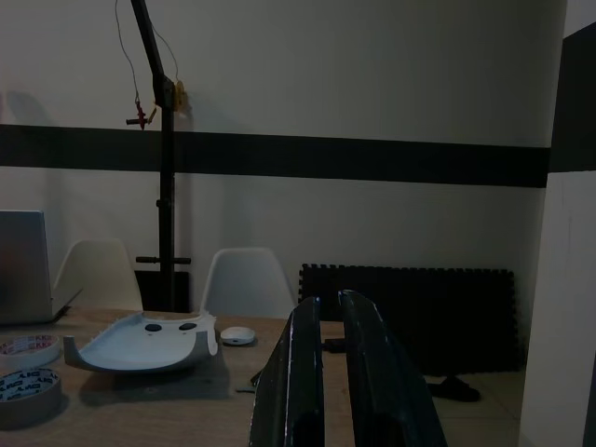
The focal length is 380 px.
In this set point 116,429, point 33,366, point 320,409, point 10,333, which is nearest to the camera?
point 320,409

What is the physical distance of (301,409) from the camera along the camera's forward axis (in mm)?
65

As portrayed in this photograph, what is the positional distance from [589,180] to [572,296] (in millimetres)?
196

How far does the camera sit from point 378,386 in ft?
0.224

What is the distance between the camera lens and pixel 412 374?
7.3cm

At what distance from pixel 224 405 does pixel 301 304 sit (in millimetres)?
475

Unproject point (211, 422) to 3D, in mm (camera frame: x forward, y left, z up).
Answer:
(468, 110, -256)

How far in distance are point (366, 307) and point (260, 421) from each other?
3.8 cm

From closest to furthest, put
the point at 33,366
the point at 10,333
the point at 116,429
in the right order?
the point at 116,429 < the point at 33,366 < the point at 10,333

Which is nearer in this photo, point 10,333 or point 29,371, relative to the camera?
point 29,371

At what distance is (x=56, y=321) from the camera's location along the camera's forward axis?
76.3 centimetres

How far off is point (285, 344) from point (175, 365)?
0.503m

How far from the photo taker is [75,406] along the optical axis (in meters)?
0.486

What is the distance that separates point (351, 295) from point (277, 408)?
0.130 feet

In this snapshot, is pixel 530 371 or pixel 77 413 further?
pixel 530 371

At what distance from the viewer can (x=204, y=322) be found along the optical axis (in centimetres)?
74.4

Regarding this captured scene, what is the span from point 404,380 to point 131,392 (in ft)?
1.840

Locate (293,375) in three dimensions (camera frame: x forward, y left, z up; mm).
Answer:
(72, 1, -30)

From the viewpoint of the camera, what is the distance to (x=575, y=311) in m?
0.615

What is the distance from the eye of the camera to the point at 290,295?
4.556ft

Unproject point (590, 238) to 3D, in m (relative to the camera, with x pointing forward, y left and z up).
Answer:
(0.592, -0.466, -0.030)

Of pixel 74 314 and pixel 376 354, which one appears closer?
pixel 376 354

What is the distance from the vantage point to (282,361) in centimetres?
7.7
